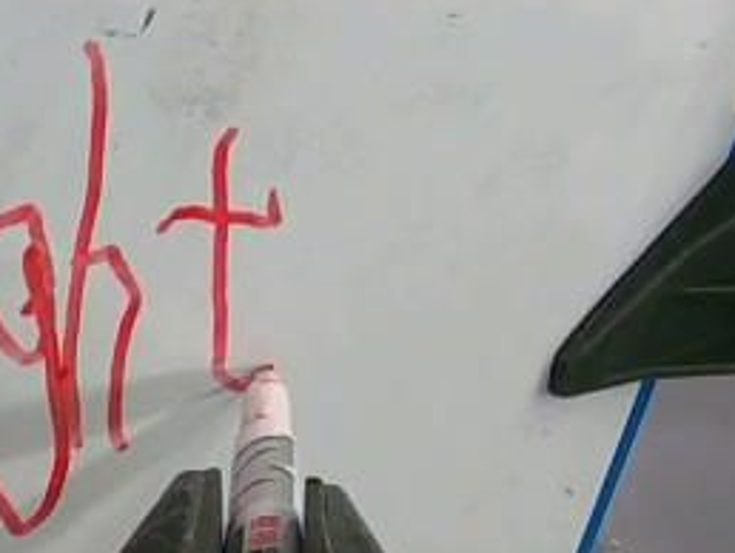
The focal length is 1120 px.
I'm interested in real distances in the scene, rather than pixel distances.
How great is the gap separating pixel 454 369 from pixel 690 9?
0.279ft

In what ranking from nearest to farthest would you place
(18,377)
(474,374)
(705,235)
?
1. (18,377)
2. (474,374)
3. (705,235)

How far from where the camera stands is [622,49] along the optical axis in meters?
0.223

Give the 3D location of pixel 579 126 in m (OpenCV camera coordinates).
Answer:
(0.041, -0.029, 0.227)

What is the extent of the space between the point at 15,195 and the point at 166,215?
1.00 inches

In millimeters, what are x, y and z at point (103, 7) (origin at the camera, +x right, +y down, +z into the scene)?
(-35, -36, 150)

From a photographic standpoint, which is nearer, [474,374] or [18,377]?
[18,377]

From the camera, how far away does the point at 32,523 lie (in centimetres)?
18.0

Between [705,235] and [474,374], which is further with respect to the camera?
[705,235]

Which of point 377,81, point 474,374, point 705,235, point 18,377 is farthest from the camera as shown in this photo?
point 705,235

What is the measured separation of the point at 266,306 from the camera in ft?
0.634

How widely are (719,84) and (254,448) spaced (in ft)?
0.467

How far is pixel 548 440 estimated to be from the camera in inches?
10.99

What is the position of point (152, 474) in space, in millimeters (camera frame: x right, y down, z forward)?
(-38, 35, 193)

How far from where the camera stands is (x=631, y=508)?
828 millimetres

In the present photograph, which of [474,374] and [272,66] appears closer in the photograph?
[272,66]

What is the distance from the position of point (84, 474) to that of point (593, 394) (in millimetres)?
146

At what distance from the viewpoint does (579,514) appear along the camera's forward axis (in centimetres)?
30.6

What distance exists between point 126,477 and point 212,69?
72 millimetres

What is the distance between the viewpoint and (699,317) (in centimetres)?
28.9

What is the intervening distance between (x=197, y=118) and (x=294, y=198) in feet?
0.085

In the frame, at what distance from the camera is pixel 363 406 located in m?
0.224

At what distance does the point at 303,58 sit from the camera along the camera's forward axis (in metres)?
0.175
